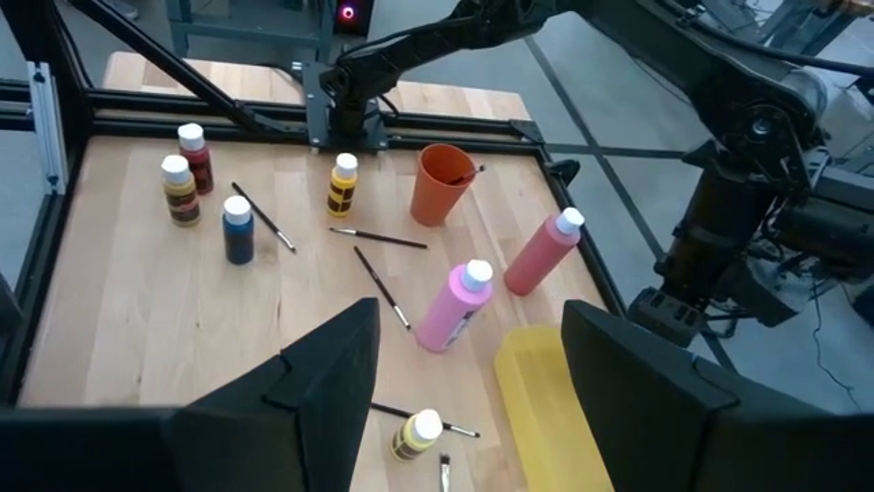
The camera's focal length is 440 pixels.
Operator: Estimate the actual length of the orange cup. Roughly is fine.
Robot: 119mm
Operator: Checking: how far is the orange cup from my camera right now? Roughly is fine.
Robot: 647mm
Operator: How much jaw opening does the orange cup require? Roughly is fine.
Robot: 70mm
